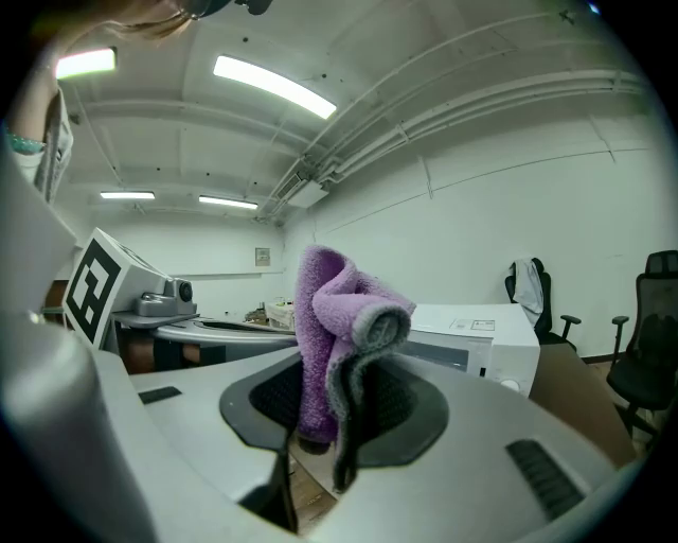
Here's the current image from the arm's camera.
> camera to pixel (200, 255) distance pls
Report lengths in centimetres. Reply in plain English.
Pixel (200, 255) sits 343.9 centimetres from the camera.
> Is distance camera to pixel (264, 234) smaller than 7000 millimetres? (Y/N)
Y.
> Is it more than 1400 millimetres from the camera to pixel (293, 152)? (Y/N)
Y.
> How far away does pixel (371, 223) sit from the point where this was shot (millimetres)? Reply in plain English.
From the lens, pixel (371, 223) is about 2546 millimetres away.
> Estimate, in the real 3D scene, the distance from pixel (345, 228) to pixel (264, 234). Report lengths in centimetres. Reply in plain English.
Pixel (345, 228) and pixel (264, 234) are 298.8 centimetres apart.
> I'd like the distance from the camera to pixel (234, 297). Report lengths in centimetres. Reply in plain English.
In camera coordinates, pixel (234, 297) has a depth of 402.7 centimetres.
